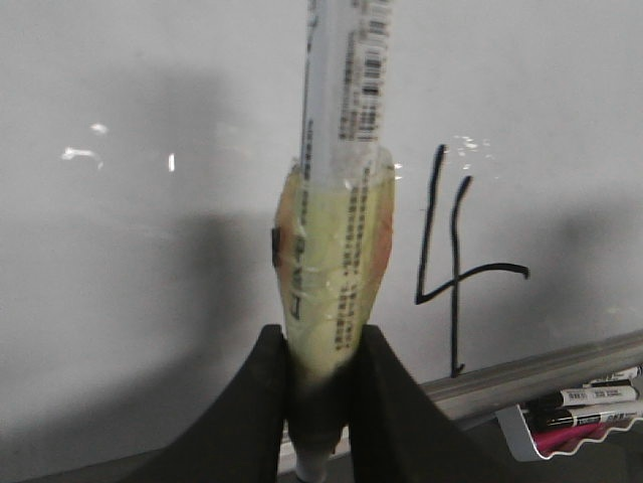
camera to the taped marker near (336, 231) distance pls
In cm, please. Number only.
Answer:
8.8
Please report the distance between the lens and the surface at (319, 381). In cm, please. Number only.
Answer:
9.8
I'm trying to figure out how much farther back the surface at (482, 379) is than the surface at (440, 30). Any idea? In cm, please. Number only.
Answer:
5.4
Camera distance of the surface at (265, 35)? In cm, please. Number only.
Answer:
13.2
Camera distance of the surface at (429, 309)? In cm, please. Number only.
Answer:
18.7
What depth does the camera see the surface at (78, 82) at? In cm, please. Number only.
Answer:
11.3
